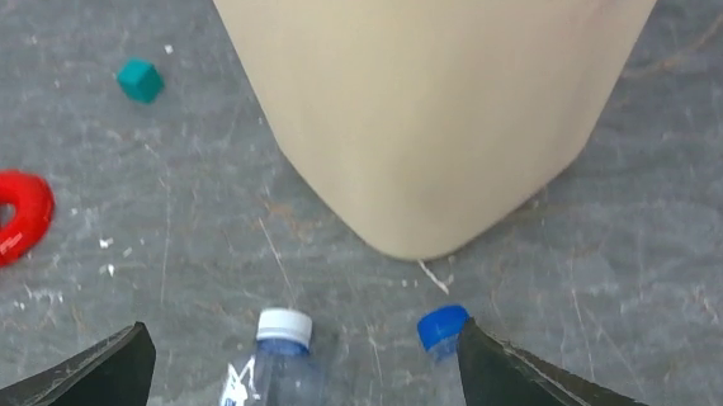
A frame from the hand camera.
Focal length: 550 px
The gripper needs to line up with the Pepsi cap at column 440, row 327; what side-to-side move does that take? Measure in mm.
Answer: 73 mm right.
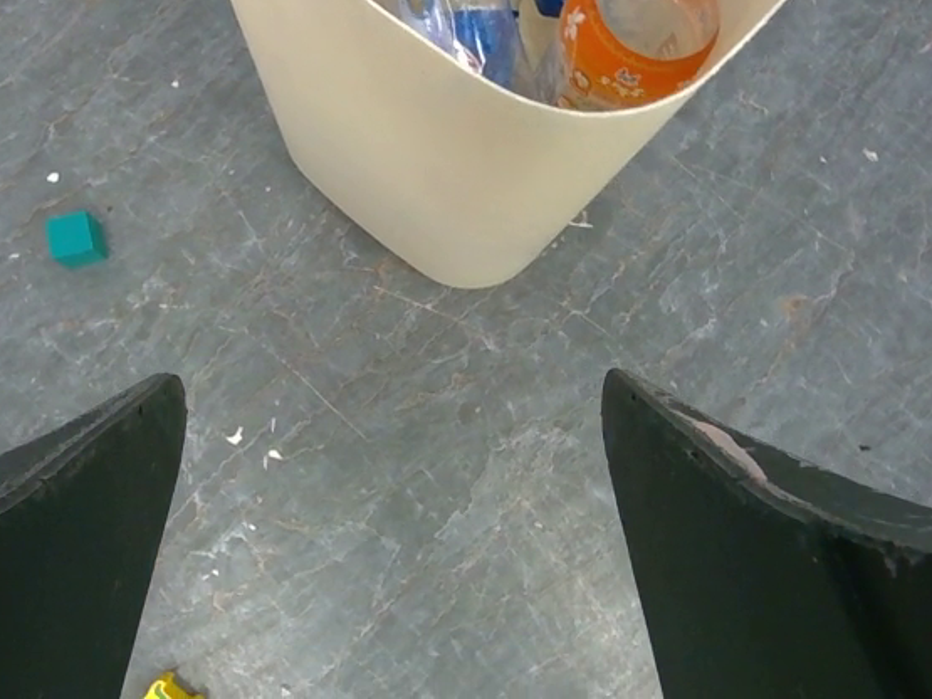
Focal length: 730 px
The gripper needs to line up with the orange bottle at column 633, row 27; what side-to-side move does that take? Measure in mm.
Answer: 96 mm right.
